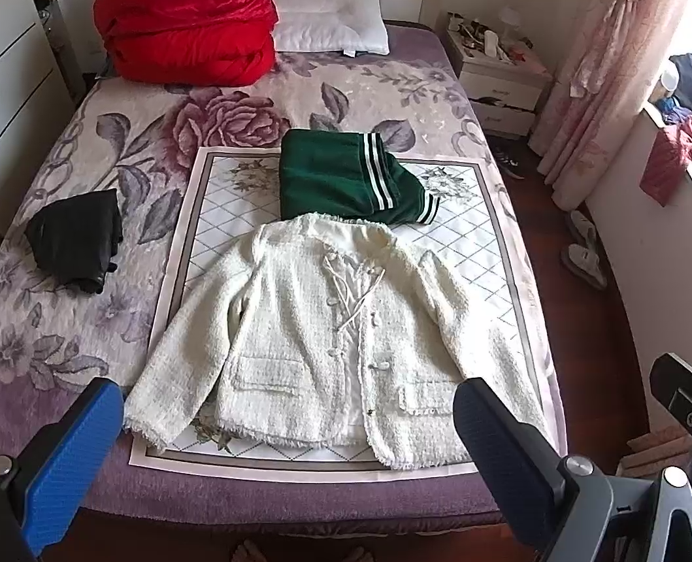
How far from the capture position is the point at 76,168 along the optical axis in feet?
3.215

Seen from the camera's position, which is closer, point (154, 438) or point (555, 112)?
point (154, 438)

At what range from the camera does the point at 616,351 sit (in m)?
1.430

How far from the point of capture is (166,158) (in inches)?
40.69

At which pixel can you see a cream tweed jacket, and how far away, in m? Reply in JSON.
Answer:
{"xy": [336, 336], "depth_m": 0.823}

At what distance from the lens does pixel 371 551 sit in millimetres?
1005

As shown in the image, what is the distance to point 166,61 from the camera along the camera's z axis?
1110mm

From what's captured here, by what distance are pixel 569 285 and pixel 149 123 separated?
1.783 metres

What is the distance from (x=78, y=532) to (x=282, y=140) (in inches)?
53.66

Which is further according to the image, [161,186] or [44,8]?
[44,8]

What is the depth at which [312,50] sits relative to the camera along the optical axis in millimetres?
1415

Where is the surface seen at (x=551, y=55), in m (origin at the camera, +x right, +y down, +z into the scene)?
(1.249, -1.256, 1.813)

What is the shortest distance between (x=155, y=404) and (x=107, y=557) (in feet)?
2.359

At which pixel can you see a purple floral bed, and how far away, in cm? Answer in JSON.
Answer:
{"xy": [35, 342], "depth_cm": 69.6}

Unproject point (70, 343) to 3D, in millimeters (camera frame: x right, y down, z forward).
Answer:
(-597, 147, 716)

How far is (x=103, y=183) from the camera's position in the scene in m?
0.961

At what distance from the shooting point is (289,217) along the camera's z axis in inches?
37.24

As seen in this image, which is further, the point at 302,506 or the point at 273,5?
the point at 273,5

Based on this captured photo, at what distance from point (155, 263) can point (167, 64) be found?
2.546 ft

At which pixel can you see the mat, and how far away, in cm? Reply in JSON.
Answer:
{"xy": [473, 238], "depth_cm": 101.9}
